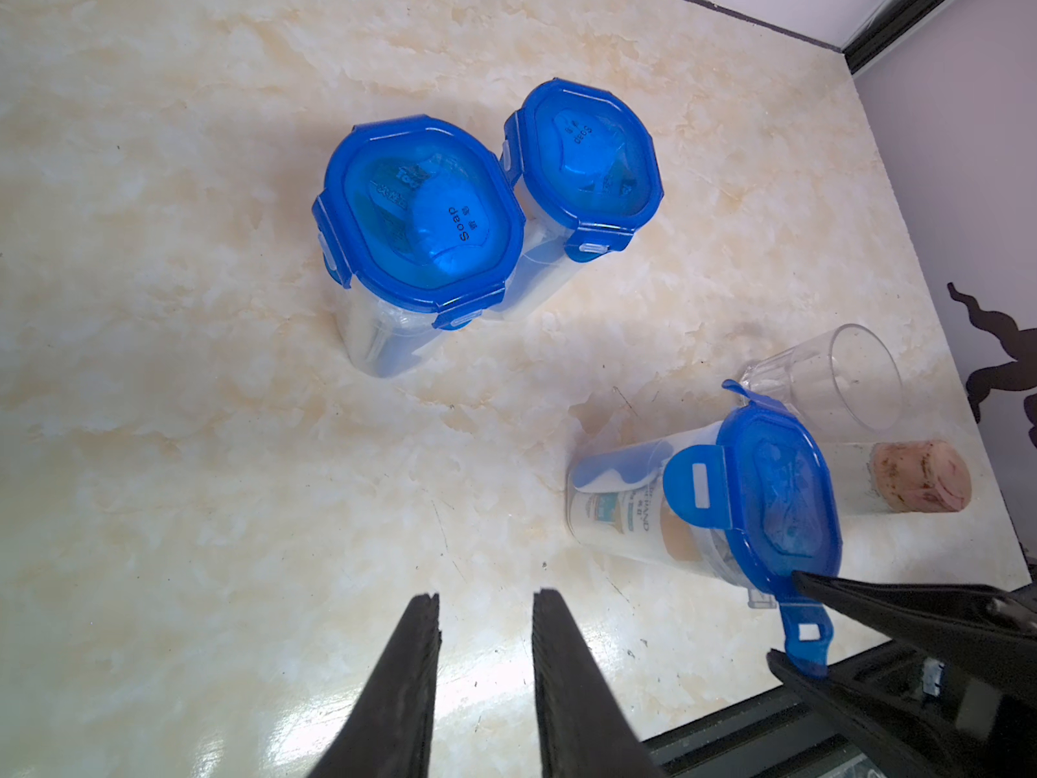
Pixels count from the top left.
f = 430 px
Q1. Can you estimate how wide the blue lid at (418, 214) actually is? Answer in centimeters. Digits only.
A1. 8.4

